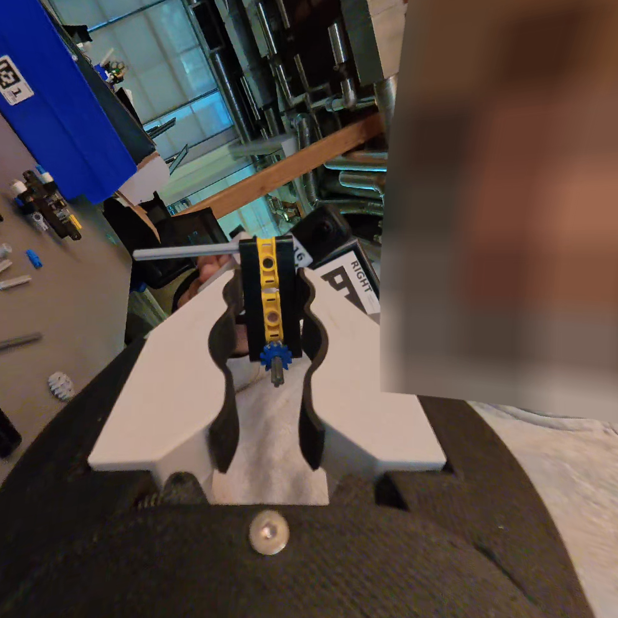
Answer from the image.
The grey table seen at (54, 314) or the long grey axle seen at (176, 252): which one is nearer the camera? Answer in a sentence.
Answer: It looks like the long grey axle is nearer.
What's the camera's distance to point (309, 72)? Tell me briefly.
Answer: Roughly 402.6 centimetres.
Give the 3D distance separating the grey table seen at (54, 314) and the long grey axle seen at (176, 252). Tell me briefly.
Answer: Looks like 16.0 centimetres.
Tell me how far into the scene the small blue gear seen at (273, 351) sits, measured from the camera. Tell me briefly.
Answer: 14.5 centimetres or so.
